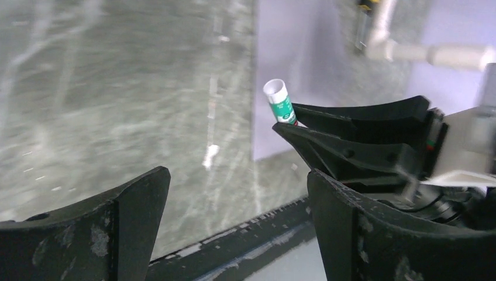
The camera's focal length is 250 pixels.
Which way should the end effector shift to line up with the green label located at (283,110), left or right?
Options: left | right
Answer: right
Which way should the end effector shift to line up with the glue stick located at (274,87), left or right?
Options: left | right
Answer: right
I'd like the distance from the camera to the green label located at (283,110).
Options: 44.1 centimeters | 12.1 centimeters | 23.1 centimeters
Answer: 23.1 centimeters
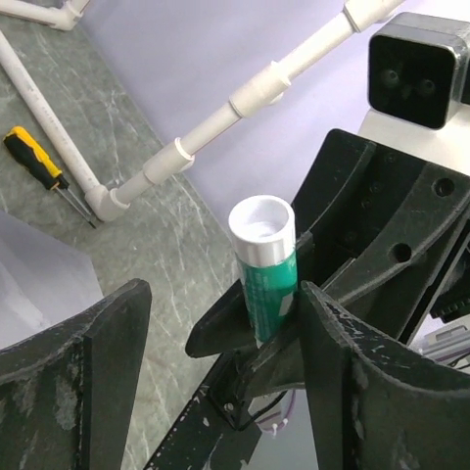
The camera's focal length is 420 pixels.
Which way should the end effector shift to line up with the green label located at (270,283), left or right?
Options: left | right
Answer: right
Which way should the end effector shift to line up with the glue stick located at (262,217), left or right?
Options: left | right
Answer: right
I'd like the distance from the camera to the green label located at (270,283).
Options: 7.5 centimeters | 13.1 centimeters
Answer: 13.1 centimeters
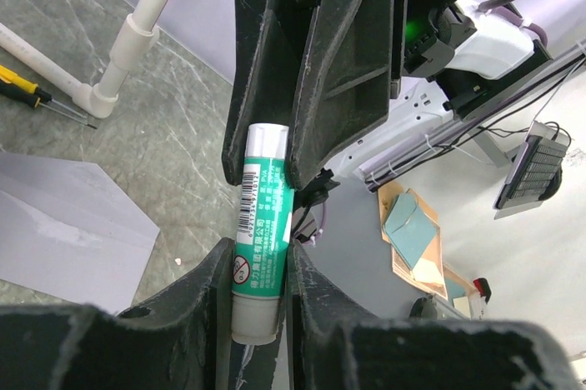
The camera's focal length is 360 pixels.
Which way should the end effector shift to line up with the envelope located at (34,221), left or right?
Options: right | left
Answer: left
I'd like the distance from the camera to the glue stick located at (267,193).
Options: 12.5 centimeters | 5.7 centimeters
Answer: 12.5 centimeters
